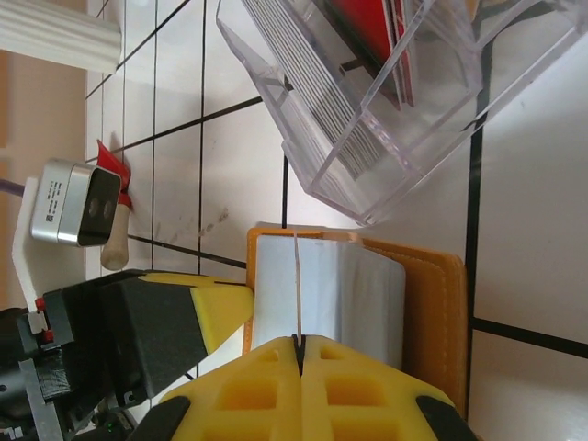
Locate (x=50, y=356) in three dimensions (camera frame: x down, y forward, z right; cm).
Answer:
(5.7, 15.7, -10.6)

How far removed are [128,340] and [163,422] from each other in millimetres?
138

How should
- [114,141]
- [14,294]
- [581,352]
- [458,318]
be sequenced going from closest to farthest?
1. [581,352]
2. [458,318]
3. [114,141]
4. [14,294]

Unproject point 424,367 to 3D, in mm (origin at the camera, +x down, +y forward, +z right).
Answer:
(52, 131, 48)

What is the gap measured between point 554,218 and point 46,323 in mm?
201

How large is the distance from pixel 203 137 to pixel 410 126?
6.81 inches

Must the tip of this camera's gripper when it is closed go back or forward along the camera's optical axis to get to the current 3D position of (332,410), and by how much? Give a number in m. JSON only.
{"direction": "back", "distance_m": 0.034}

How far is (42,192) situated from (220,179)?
0.102 metres

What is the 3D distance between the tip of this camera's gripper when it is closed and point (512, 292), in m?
0.070

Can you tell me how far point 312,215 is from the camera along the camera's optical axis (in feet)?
0.588

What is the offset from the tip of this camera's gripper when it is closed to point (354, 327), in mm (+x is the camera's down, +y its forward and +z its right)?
(6, 50, 22)

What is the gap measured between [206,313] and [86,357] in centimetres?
5.8

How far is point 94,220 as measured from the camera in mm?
197

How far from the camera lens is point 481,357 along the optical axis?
118 mm

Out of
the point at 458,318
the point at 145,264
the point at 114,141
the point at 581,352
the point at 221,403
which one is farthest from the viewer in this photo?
the point at 114,141

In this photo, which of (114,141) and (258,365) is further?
(114,141)

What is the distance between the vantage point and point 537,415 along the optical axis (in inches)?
4.21

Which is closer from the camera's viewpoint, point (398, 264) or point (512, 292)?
point (512, 292)

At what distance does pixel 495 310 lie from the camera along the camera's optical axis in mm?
115

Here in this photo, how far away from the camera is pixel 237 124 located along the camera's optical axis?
23.1 cm

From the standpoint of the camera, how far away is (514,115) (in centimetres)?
11.1

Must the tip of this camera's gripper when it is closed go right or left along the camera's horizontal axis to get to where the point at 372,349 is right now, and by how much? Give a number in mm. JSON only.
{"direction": "right", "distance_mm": 28}

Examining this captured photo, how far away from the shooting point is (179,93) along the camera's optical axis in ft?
0.984

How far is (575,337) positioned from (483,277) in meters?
0.028

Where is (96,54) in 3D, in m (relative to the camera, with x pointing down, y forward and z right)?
(-0.195, 0.414, -0.228)

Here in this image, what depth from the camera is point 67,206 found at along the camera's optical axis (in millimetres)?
188

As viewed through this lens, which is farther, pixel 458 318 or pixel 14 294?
pixel 14 294
